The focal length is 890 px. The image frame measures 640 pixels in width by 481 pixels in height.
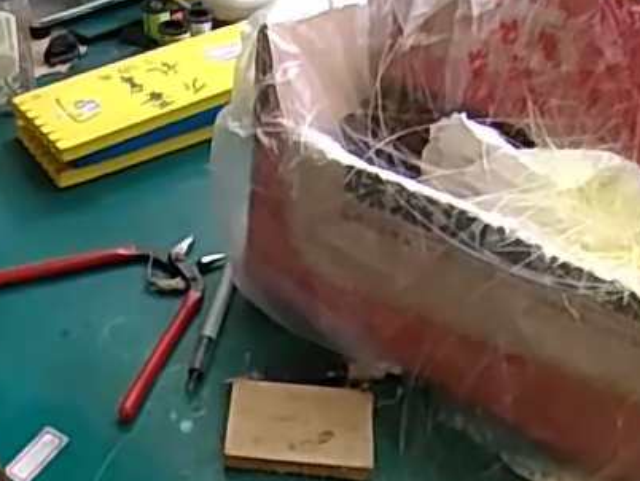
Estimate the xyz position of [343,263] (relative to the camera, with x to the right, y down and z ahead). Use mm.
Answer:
(11, 12, 464)

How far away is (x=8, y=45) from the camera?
623 mm

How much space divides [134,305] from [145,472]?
0.115 meters

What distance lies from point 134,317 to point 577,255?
245mm

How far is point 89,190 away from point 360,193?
24.7 centimetres

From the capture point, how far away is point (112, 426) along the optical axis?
45.5 cm

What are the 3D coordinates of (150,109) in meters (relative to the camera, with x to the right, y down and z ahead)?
(-0.118, -0.092, 0.613)

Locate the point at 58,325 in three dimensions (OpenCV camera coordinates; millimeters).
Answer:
(-151, 50, 502)

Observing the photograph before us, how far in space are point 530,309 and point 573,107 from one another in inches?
5.61

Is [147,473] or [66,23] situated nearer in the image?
[147,473]

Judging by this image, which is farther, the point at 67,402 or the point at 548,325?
the point at 67,402

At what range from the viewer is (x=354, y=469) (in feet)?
1.439

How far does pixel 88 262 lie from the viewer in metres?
0.538

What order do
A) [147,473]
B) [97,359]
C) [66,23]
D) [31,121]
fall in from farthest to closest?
[66,23]
[31,121]
[97,359]
[147,473]

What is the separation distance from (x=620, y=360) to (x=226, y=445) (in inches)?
7.13

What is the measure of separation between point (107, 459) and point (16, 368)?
0.079 meters

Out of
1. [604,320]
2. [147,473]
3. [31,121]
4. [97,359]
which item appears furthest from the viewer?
[31,121]

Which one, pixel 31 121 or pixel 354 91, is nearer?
pixel 354 91

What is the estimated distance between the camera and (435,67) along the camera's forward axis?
0.540 meters

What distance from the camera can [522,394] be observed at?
428 millimetres

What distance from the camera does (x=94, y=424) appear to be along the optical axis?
456 millimetres

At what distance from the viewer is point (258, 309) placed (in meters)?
0.531

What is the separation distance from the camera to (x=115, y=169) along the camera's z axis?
0.612 meters
